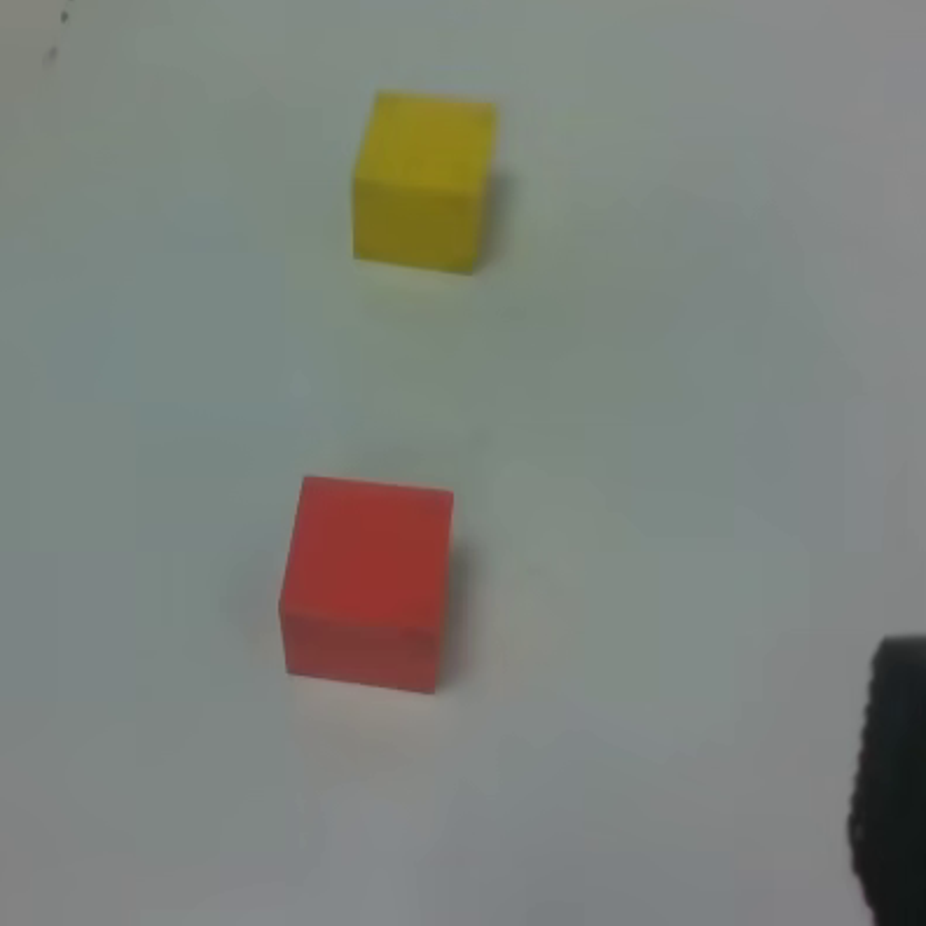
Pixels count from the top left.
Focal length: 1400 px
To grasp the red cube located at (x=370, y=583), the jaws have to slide right.
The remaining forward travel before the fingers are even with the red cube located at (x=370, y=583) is 8 inches.
